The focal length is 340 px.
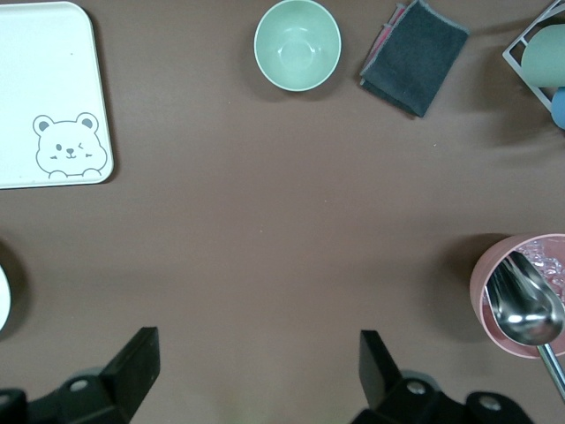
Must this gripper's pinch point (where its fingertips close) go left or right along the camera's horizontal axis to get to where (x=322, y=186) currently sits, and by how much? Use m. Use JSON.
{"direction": "right", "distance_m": 0.072}

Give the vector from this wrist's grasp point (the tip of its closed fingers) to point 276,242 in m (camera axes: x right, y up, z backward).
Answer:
(-0.003, 0.011, -0.412)

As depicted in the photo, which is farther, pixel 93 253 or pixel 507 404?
pixel 93 253

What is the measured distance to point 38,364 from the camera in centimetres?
62.2

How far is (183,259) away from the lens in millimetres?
582

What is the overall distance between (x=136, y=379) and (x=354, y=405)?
0.616 m

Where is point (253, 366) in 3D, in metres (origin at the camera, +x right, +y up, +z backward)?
(-0.056, -0.278, -0.620)

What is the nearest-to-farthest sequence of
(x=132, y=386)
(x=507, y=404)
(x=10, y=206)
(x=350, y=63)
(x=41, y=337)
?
(x=507, y=404), (x=132, y=386), (x=350, y=63), (x=10, y=206), (x=41, y=337)

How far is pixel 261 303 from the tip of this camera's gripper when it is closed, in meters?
0.445

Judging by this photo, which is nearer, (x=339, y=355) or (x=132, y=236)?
(x=132, y=236)

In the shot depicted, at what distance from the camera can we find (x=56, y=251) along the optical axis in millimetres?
581

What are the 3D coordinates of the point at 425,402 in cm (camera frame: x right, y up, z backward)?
(4.1, -5.5, -9.8)

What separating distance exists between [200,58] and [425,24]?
1.117 feet

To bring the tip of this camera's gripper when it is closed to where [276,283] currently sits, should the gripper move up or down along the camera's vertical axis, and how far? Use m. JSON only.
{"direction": "down", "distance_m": 0.060}

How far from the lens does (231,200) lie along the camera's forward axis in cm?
56.3

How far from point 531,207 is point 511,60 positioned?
0.775 feet

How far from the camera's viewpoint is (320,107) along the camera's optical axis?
0.534 metres

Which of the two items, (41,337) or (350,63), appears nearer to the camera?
(350,63)

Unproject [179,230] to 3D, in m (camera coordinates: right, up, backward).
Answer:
(-0.176, -0.028, -0.572)

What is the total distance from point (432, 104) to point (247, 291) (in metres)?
0.430

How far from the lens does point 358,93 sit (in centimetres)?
53.0

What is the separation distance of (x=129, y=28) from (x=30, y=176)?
28.7cm

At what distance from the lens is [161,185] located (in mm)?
558

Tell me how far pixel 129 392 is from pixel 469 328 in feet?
2.078

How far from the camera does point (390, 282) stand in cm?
58.9

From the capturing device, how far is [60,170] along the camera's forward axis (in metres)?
0.552

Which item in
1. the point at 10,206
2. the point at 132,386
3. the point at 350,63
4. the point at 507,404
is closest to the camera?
the point at 507,404
